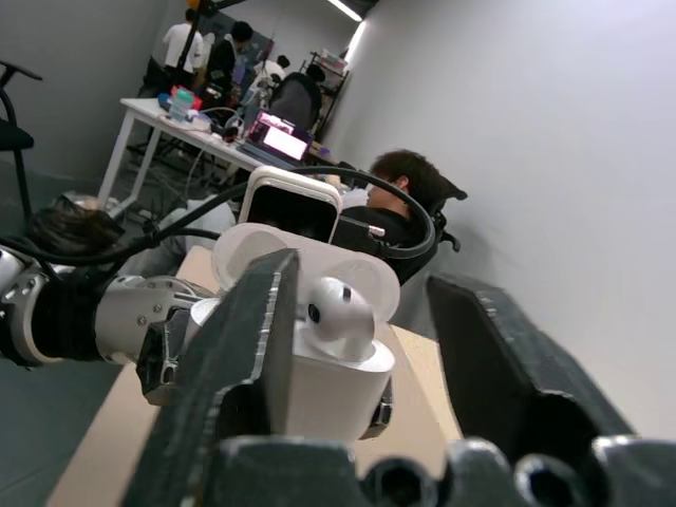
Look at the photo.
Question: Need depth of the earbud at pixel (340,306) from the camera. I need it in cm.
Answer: 11.8 cm.

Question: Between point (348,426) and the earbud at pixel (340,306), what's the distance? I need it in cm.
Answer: 4.2 cm.

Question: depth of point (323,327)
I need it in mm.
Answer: 119 mm.

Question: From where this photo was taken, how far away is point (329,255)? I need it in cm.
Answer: 13.9 cm.

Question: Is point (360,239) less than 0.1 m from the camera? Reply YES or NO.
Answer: NO.

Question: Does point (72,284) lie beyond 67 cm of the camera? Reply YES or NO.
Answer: NO.

